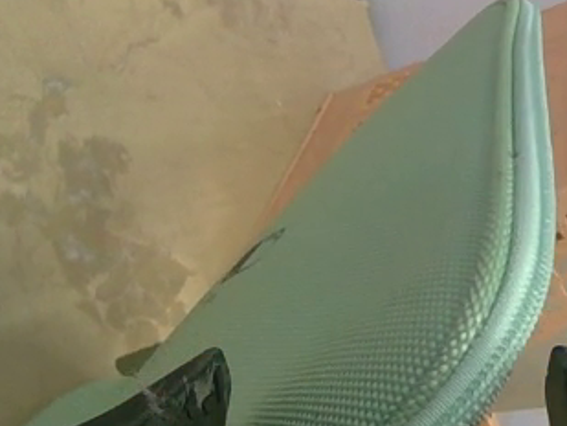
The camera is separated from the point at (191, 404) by 12.6cm.
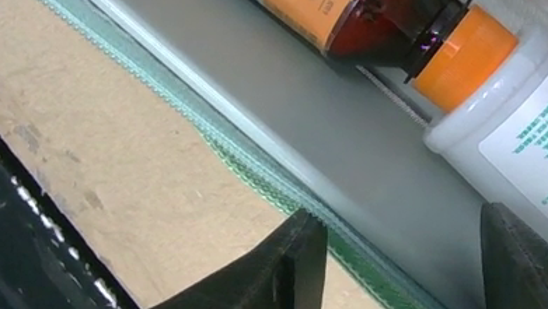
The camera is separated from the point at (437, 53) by 15.9cm.
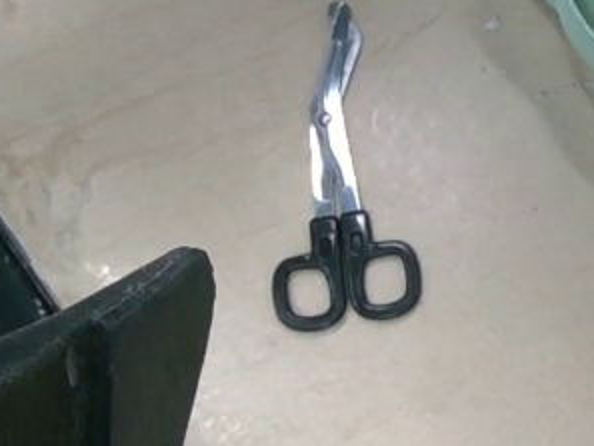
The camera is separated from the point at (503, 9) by 38.1cm.
